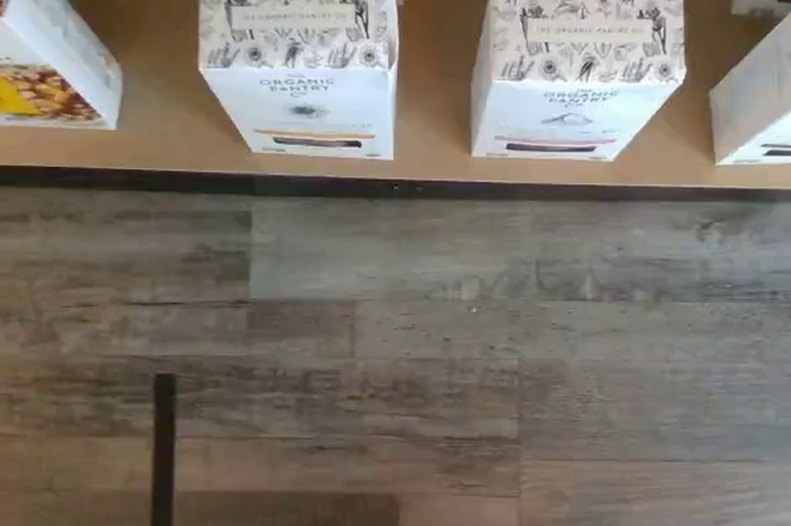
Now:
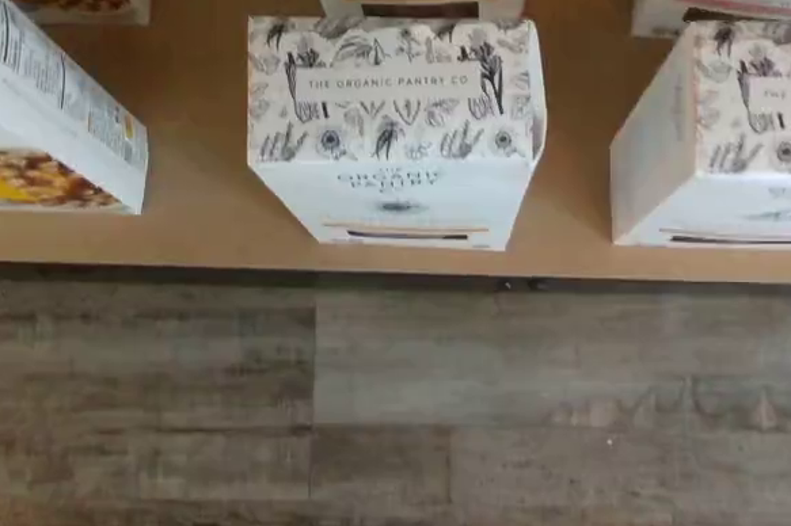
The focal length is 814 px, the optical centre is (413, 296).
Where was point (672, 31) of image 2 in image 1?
hidden
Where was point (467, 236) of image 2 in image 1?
[360, 143]
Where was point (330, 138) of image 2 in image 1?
[254, 53]
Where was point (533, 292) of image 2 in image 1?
[418, 198]
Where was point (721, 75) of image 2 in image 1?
[509, 16]
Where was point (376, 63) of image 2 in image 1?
[286, 3]
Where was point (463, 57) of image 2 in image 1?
[343, 1]
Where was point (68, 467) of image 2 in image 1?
[54, 332]
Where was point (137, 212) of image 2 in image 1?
[113, 127]
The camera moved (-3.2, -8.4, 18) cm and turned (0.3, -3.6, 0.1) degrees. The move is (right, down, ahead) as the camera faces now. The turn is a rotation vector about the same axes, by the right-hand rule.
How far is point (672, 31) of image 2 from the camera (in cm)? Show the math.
Match in image 1: hidden, so can't triangulate
Depth by eye ~ 51.3 cm
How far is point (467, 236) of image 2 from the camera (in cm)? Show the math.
Match in image 1: (360, 143)
Lens distortion: small
With the camera's turn undone = (360, 143) rotated by (-0.3, 3.6, -0.1) degrees = (411, 148)
Shift in y = 148 - 236 = -88 px
Pixels from centre = 148 - 296 = -148 px
Depth = (focal length * move down - pixels from centre * move ahead) / shift = (814 * (-8.4) - (-148) * 18) / (-88) = (-6837.6 - (-2664)) / (-88) = -4173.6 / (-88) = 47.4 cm
